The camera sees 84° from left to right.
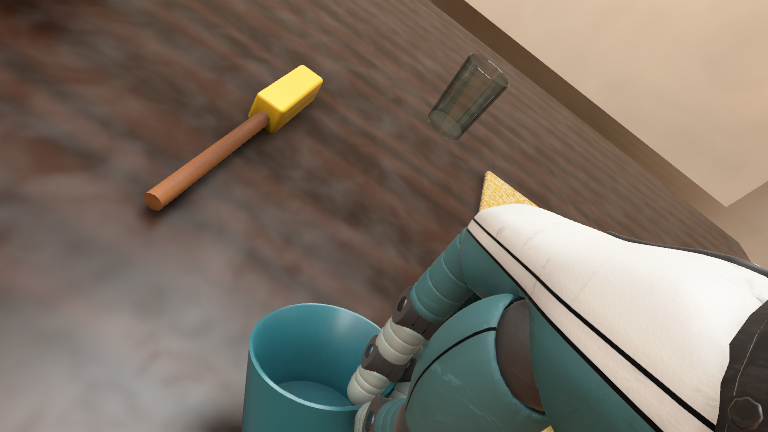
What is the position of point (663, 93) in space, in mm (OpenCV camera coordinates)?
(756, -331, 1158)

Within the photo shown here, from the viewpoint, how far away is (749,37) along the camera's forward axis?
104.2 centimetres

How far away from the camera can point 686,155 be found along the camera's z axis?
1.230 meters

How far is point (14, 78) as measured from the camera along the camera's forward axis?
30.3cm

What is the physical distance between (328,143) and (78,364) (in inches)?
11.75

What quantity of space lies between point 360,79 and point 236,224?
34.0 cm

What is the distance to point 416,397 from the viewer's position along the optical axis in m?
0.102

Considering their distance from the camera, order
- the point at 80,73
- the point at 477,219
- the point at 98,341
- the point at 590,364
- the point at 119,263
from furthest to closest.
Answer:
the point at 80,73 > the point at 119,263 > the point at 98,341 > the point at 477,219 > the point at 590,364

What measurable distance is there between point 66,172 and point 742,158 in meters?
1.521

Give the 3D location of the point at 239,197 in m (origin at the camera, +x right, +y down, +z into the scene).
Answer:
(-0.116, -0.015, 0.343)

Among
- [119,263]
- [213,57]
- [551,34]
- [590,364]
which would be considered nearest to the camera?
[590,364]

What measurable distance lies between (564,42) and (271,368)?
47.69 inches

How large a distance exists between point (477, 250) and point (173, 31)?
443 mm

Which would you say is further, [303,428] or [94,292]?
[94,292]

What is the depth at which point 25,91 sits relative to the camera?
11.83 inches

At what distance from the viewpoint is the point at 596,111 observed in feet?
5.273

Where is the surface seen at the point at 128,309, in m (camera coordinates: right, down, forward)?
(-0.147, 0.054, 0.246)

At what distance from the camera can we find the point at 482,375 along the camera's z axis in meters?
0.086

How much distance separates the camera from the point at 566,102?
63.70 inches

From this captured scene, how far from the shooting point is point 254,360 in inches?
6.87

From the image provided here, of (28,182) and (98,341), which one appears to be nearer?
(98,341)

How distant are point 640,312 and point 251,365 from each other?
154 millimetres

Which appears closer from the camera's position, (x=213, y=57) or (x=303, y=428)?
(x=303, y=428)
